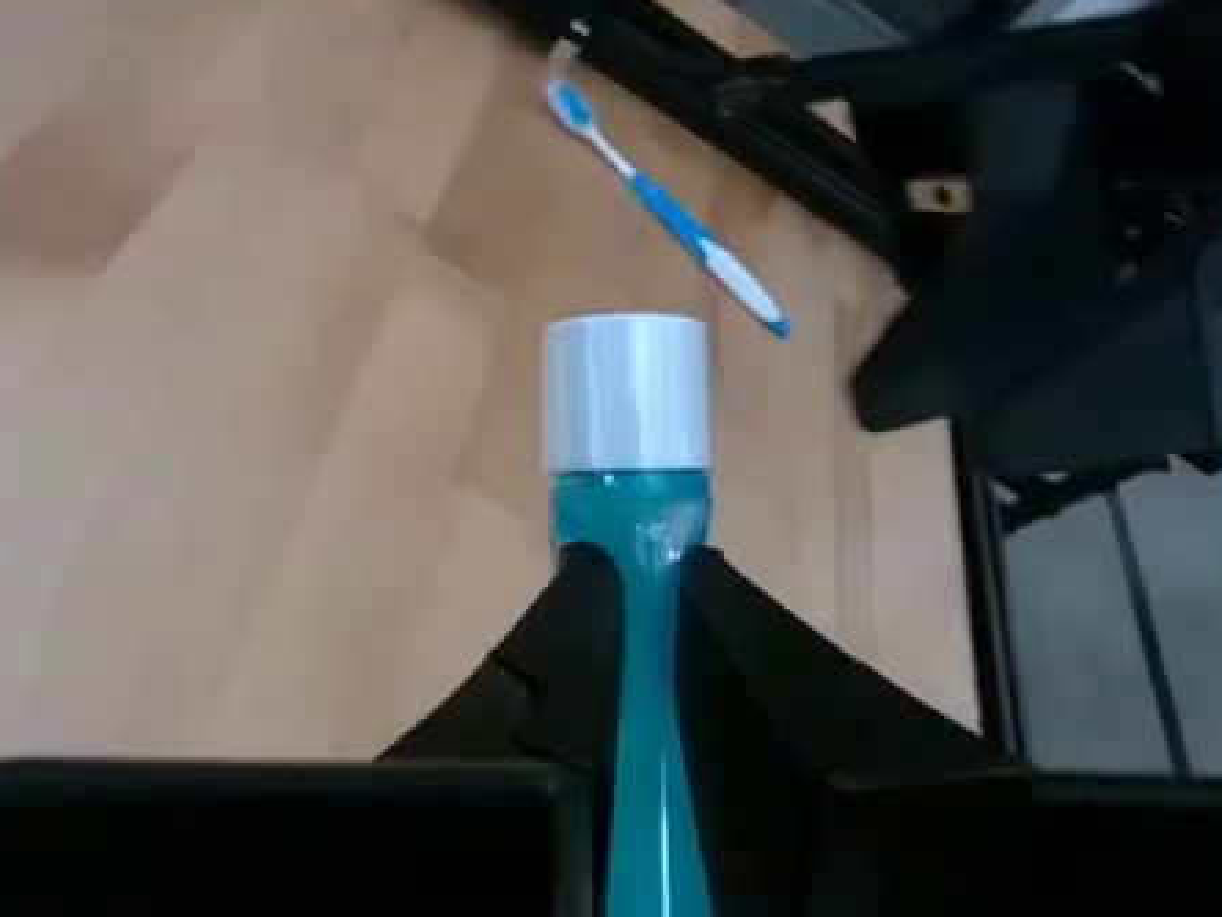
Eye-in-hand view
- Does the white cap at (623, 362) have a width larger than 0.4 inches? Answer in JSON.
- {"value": true}
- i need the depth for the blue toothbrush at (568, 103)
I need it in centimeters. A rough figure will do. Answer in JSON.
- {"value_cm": 48}
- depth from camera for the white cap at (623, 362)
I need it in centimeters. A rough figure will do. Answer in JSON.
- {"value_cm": 11}
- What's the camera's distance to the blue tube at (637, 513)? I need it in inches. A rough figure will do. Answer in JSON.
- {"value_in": 4}
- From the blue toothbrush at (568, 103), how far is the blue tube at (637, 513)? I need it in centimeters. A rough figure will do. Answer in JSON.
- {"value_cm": 42}
